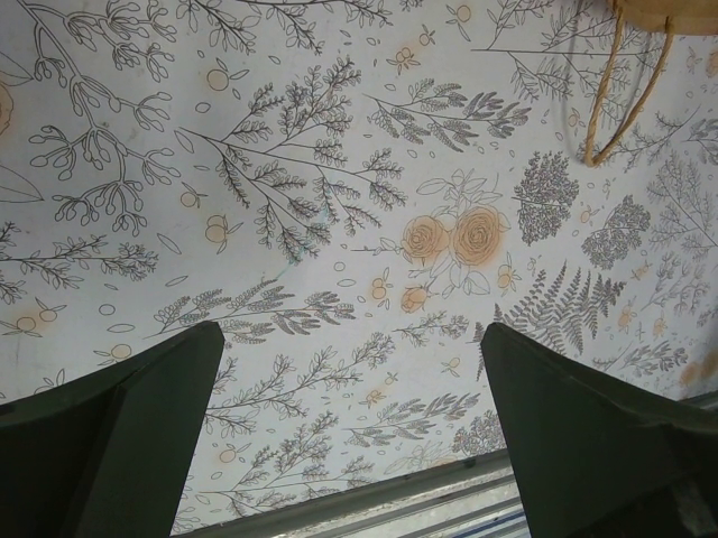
How far away does the spot at <627, 445> sit from the point where this was shot?
7.1 cm.
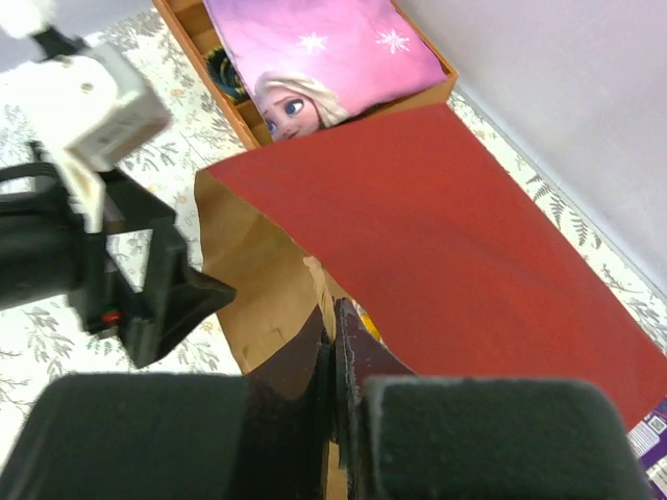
How far away does the spot at <81, 284> sit from the point where this was shot?
21.2 cm.
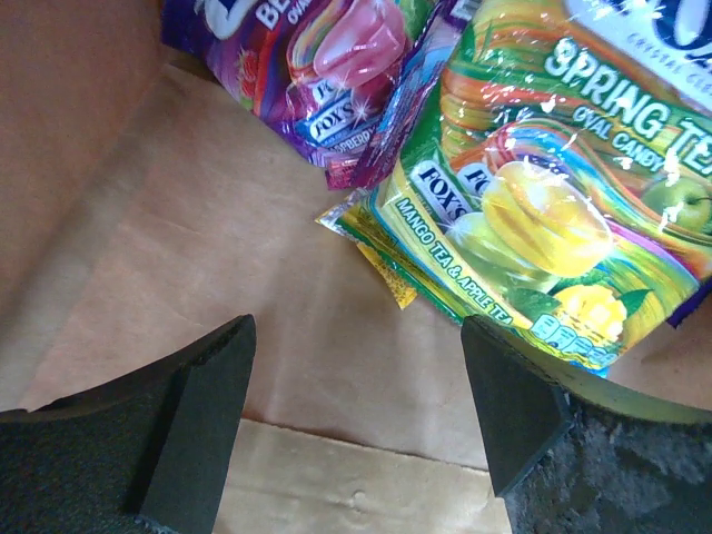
How far away does the spot at <636, 325> sit from the point where this was shot?
17.2 cm.
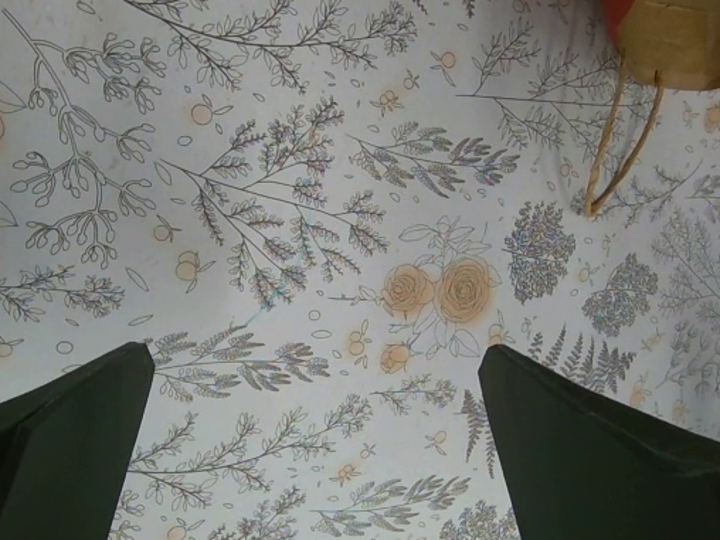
How far away does the spot at <346, 492> sit from the point where this was shot?
30.9 cm.
